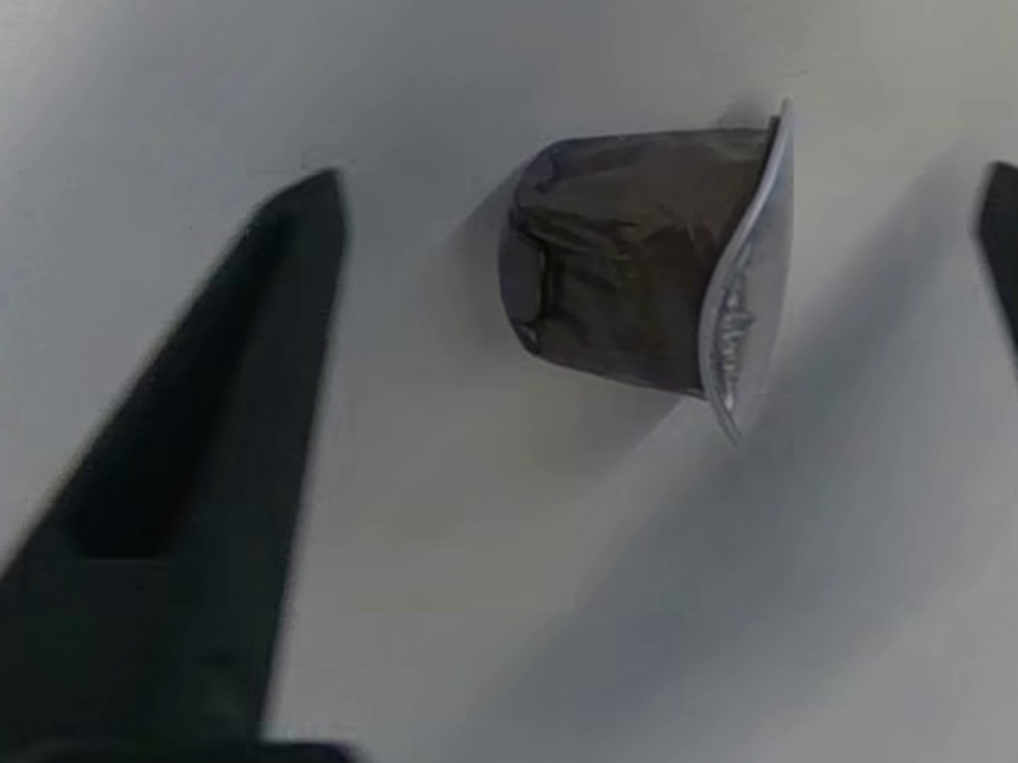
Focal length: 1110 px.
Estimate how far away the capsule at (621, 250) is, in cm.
11.5
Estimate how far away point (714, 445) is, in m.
0.147
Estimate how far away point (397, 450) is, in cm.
14.2
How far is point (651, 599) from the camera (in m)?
0.157
